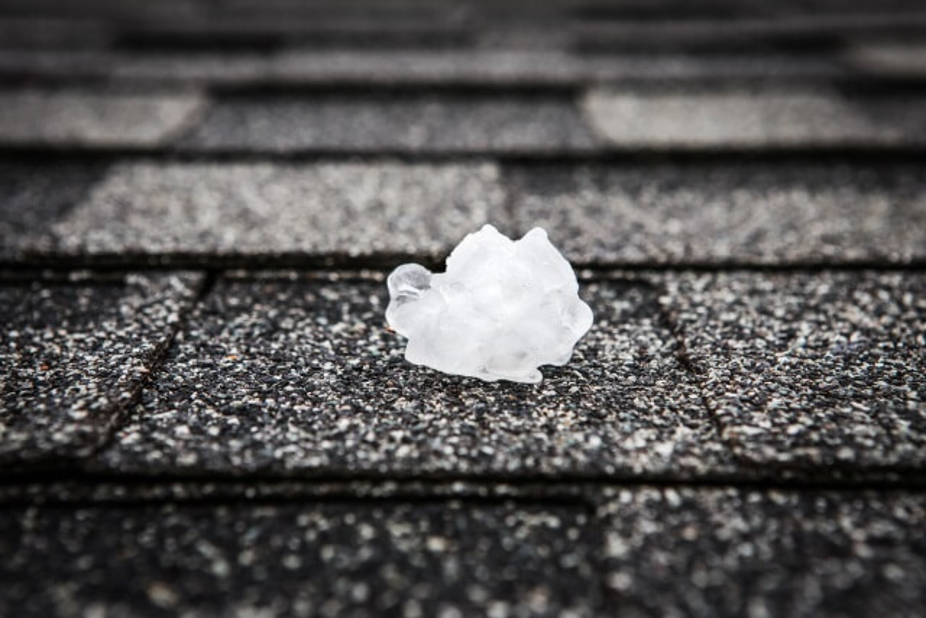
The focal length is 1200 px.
the ice chunk, width -> 1.9 inches
What's the z-distance of the ice chunk from the camera? -> 11.0 inches
